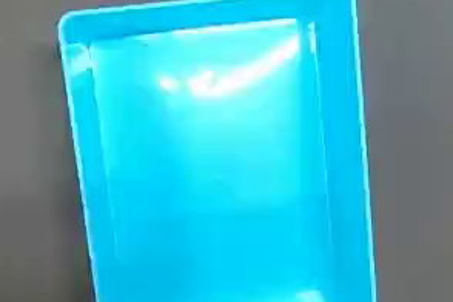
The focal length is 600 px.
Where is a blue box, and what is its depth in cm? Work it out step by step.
Position in the image: (219, 125)
Edges: (83, 201), (366, 166)
Span in the image = sqrt((366 - 83)^2 + (201 - 166)^2) = 285 px
True span ≈ 25.4 cm
Depth = focal length * true span / span in the image = 600 * 25.4 / 285 = 53.5 cm
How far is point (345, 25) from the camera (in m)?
0.507
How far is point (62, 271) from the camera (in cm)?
60.2
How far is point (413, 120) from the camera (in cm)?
59.6
